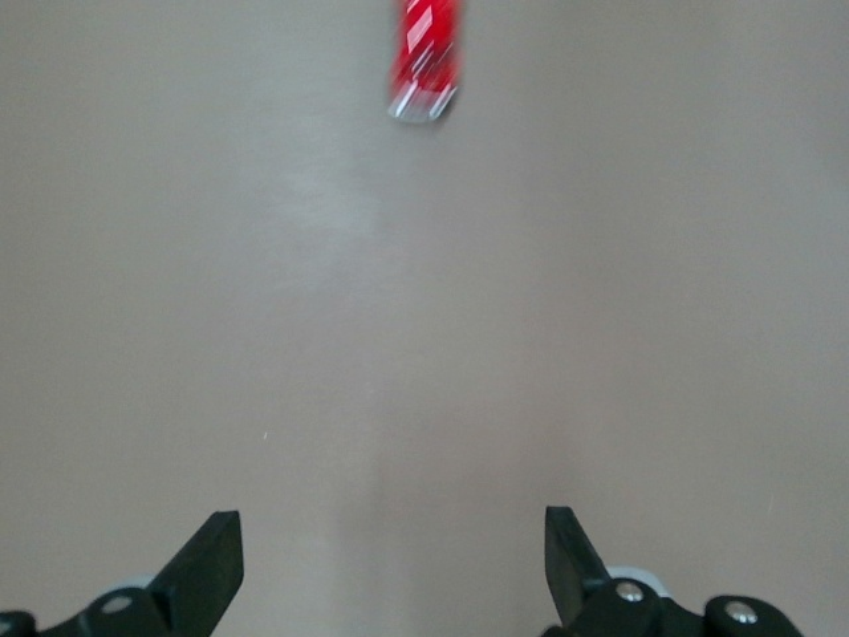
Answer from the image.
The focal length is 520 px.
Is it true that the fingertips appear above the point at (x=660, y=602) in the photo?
yes
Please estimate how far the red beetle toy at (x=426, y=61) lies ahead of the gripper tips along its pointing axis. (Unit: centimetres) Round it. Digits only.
23
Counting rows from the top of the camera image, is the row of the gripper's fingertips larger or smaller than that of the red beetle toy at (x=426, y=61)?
larger
